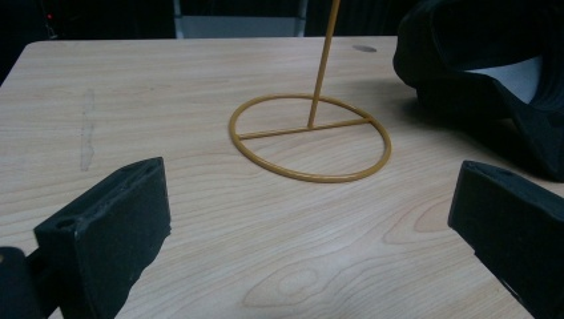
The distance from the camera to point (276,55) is 49 centimeters.
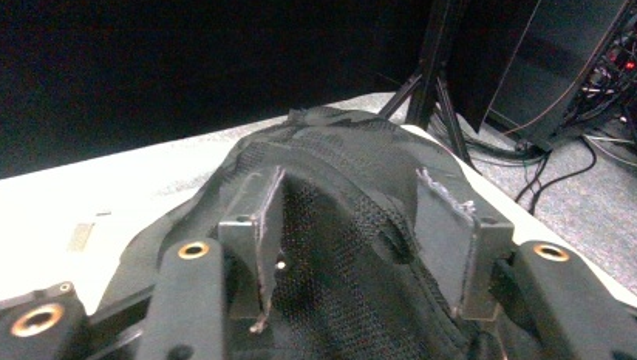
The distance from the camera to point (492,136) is 158 centimeters.
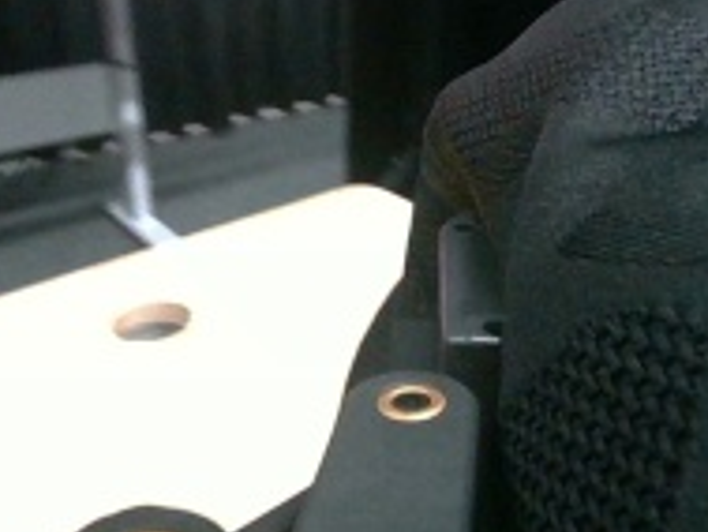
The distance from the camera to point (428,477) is 7 centimeters.
